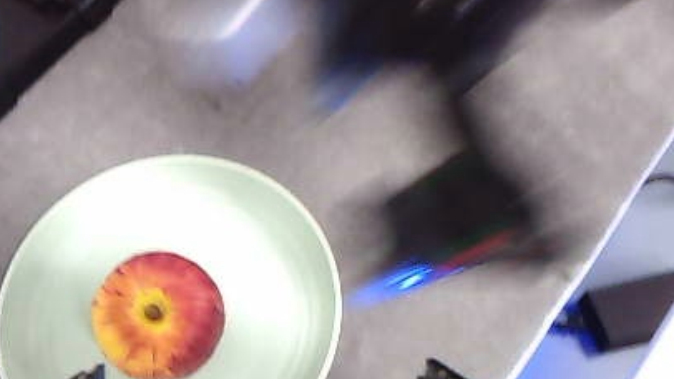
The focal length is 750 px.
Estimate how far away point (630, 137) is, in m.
0.484
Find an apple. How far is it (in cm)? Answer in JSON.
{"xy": [156, 308], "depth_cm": 38.4}
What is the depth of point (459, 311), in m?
0.443
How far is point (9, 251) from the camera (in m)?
0.487
